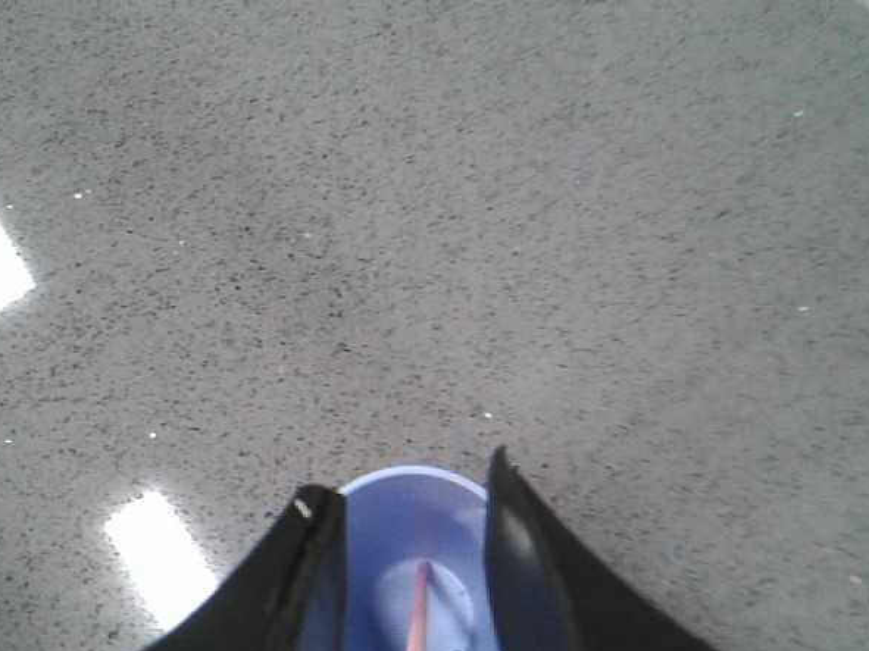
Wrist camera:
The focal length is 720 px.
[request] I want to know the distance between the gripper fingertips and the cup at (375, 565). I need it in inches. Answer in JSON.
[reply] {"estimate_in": 7.9}
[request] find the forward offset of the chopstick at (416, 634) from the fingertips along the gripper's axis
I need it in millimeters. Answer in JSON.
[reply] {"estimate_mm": 121}
